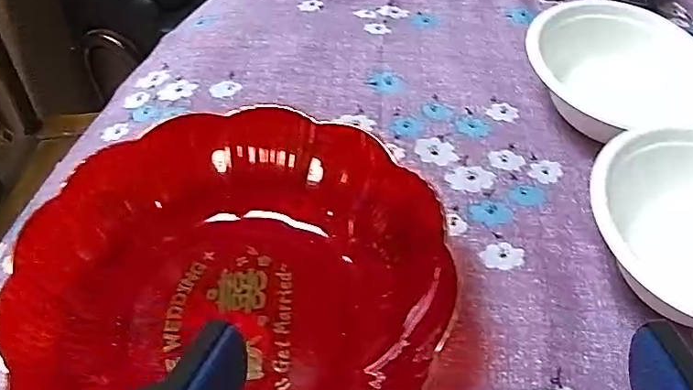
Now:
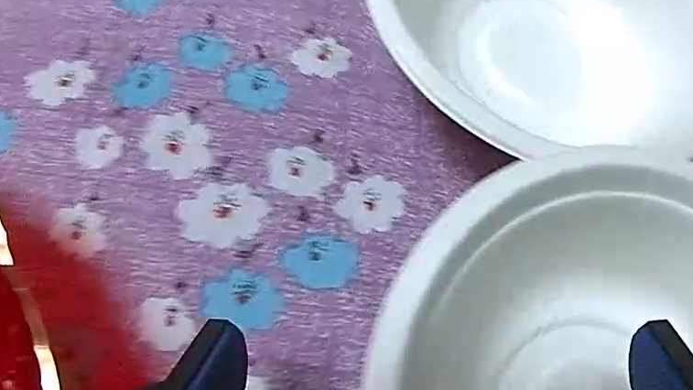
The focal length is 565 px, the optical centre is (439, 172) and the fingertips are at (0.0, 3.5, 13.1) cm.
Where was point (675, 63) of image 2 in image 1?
[690, 96]
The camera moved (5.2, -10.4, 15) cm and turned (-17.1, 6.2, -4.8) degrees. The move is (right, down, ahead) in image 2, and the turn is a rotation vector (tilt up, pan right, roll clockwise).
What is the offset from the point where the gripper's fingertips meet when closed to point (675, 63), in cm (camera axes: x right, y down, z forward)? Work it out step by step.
In image 1: (690, 96)
Lens distortion: significant, but it mostly cancels in the depth
Without the rotation = (690, 96) rotated by (17.1, -6.2, 4.8) degrees = (650, -60)
Shift in y = -60 - 63 = -123 px
Pixels from centre = -60 - 172 = -232 px
Depth = (focal length × move down - pixels from centre × move ahead) / shift = (565 × (-10.4) - (-232) × 15) / (-123) = (-5876 - (-3480)) / (-123) = -2396 / (-123) = 19.5 cm
Right of the camera ≈ 8.8 cm
Down from the camera ≈ -4.1 cm
Offset = (right, down, depth) - fingertips = (8.8, -4.1, 19.5) - (0.0, 3.5, 13.1) = (8.8, -7.6, 6.4) cm
Between the fingers? no
